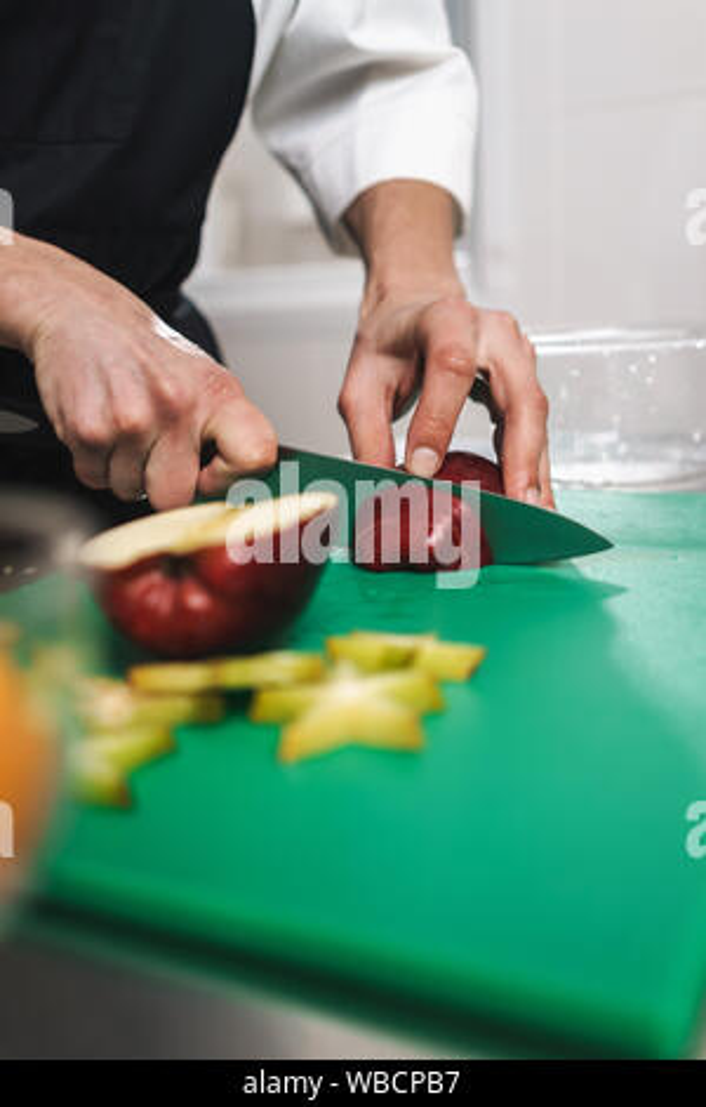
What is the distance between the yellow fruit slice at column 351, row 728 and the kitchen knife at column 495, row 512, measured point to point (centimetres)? roughly 21.0 cm
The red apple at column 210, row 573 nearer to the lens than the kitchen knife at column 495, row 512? yes
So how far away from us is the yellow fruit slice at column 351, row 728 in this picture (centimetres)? Somewhere near 56.6 cm.
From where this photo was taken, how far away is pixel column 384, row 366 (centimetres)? Maybe 86.8 cm.
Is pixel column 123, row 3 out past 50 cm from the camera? yes
